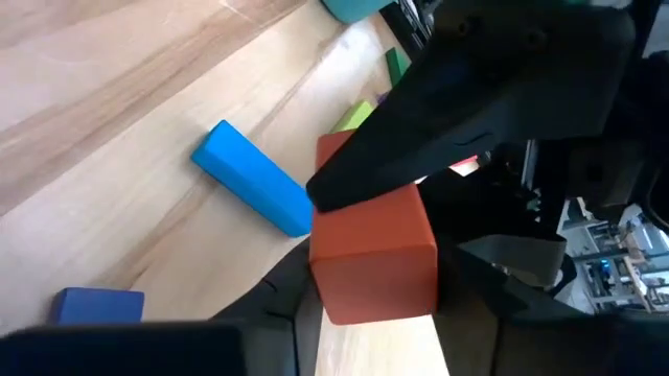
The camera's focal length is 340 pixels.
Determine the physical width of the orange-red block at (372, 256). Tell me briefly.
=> Best guess: 1.1 in.
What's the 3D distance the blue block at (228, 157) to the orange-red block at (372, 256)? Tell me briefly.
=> 4.6 in
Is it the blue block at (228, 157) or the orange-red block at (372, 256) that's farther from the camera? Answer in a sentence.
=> The blue block is further.
